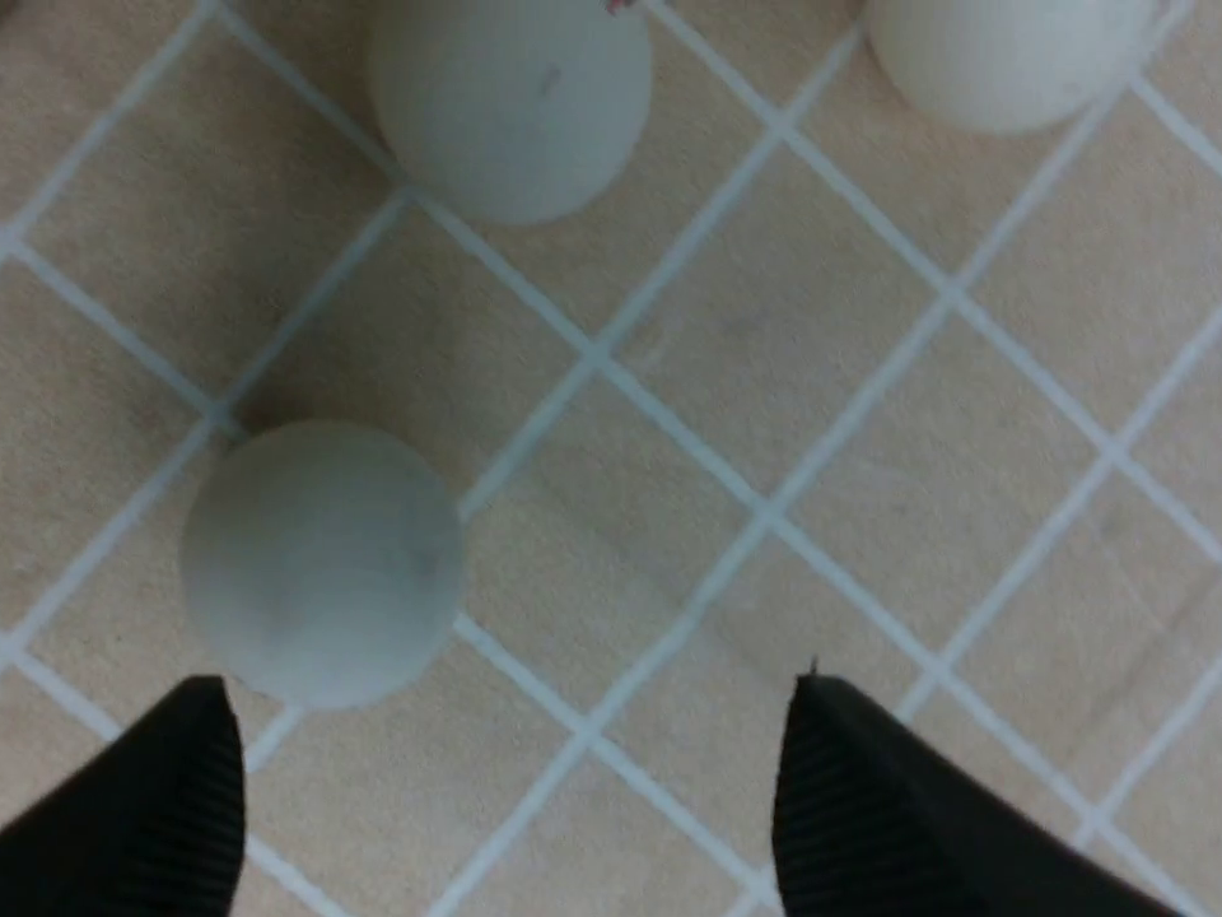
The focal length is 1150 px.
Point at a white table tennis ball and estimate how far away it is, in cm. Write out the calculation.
Location: (511, 78)
Edges: (376, 112), (647, 112)
Span in pixels = 647 - 376 = 271 px
True span ~ 3.7 cm
Depth = focal length * true span / span in pixels = 1150 * 3.7 / 271 = 15.7 cm
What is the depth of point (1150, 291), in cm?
20.2
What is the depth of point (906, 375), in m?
0.195
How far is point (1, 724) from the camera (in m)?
0.171
